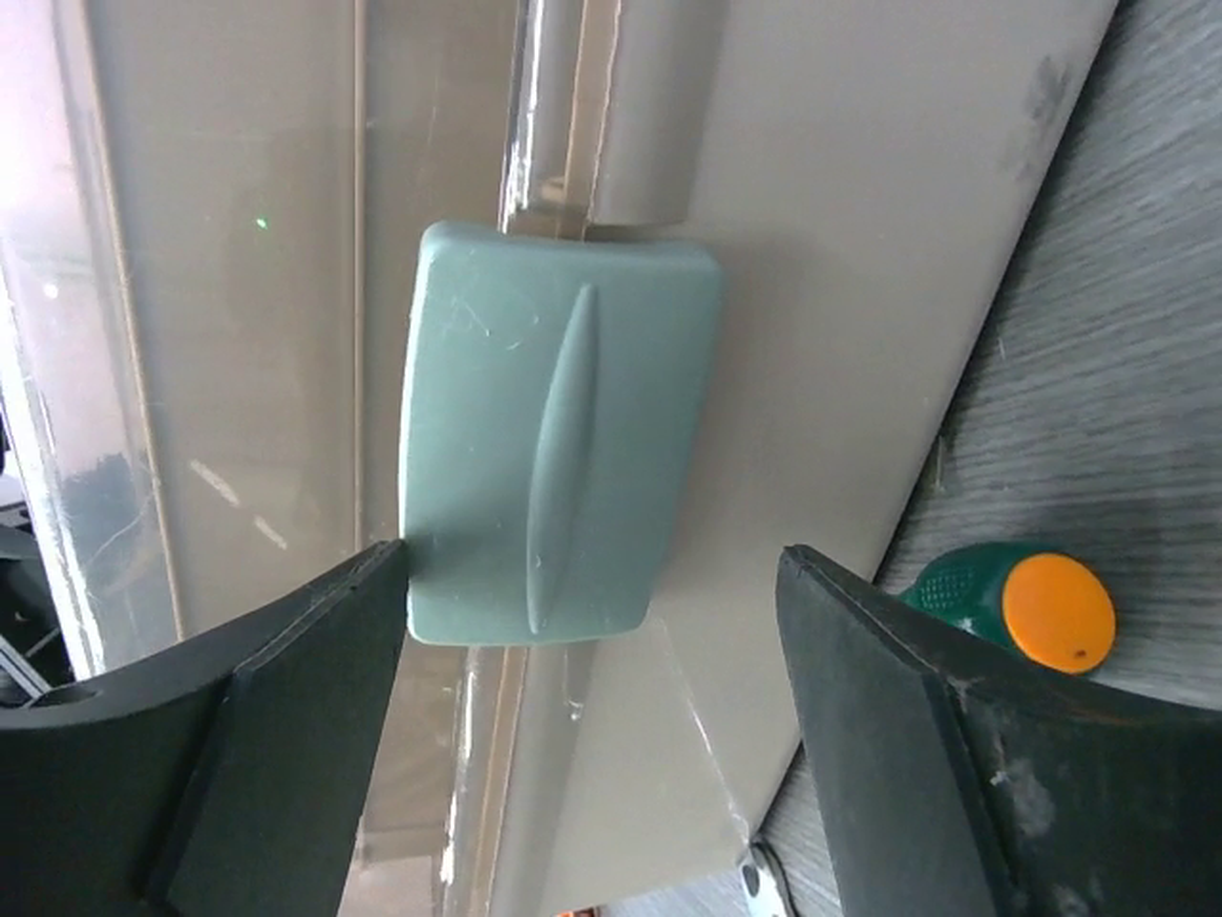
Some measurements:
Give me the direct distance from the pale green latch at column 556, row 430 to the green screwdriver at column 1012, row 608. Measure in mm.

About 92 millimeters.

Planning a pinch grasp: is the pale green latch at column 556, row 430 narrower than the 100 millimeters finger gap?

Yes.

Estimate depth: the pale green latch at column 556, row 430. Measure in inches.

The depth is 6 inches.

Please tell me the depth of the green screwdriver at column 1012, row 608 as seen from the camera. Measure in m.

0.14 meters, roughly.

